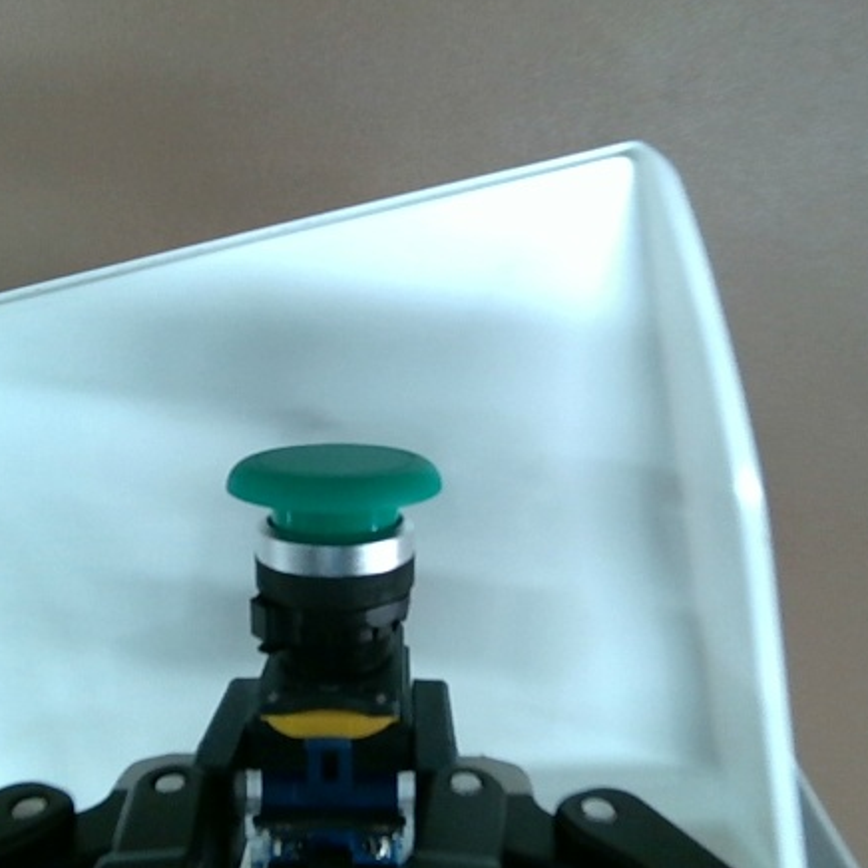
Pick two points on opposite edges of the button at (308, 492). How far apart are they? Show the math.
Actual size ≈ 3.8 cm
Edge pixels: (229, 492), (438, 492)
Apparent size = 438 − 229 = 209 px
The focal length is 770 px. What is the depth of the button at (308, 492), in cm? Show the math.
Distance = focal length × actual size ÷ apparent size = 770 × 3.8 ÷ 209 = 14.0 cm
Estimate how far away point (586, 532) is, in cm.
26.3
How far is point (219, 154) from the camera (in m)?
0.283
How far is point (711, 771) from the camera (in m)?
0.251
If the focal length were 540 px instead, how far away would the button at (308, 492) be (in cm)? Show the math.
Distance = focal length × actual size ÷ apparent size = 540 × 3.8 ÷ 209 = 9.8 cm
